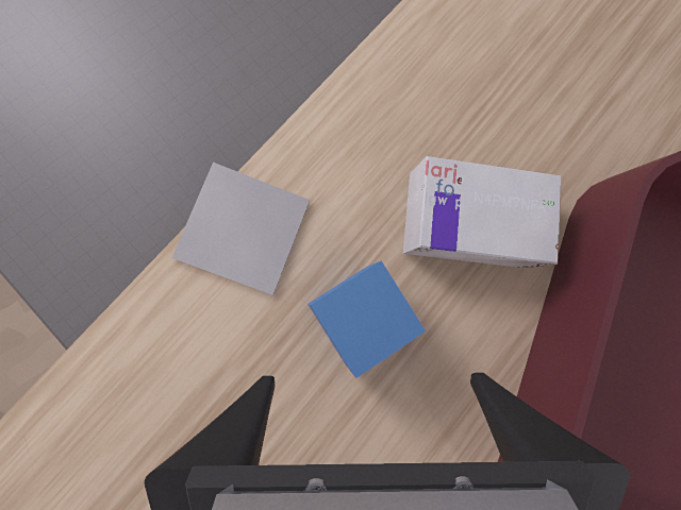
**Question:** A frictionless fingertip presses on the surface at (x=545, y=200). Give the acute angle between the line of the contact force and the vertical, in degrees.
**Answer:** 0

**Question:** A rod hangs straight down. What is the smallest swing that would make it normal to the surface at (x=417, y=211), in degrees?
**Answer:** 89

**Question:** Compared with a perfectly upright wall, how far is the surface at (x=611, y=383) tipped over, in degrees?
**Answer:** 90

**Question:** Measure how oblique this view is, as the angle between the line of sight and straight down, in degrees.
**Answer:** 9

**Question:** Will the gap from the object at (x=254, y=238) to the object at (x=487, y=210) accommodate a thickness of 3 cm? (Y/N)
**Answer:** Y

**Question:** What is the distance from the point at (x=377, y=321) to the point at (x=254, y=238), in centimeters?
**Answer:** 7

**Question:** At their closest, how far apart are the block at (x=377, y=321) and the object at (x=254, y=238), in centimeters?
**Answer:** 2

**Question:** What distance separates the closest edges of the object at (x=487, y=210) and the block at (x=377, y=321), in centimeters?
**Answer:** 2

